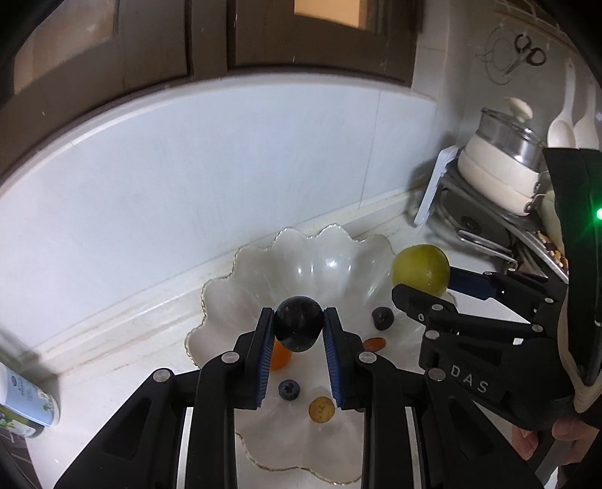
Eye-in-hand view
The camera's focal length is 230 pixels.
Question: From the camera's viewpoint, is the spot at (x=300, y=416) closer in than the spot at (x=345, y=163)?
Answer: Yes

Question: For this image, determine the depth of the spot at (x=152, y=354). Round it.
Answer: About 9 inches

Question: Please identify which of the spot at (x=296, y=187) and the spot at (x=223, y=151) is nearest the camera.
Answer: The spot at (x=223, y=151)

